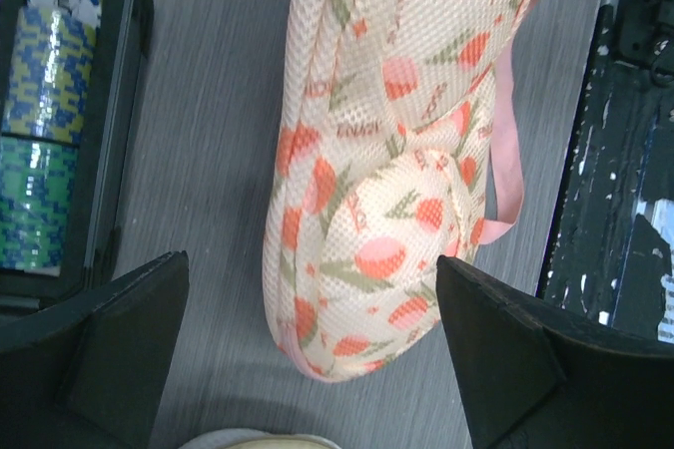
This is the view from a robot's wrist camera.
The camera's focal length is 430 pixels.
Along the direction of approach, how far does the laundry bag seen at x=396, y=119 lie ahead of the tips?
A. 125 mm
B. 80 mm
B. 80 mm
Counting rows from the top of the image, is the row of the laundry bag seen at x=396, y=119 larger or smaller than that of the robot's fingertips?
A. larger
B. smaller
B. smaller
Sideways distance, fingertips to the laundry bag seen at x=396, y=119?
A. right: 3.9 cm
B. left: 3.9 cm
A. right: 3.9 cm
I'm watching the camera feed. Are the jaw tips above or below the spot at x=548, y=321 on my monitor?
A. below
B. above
B. above
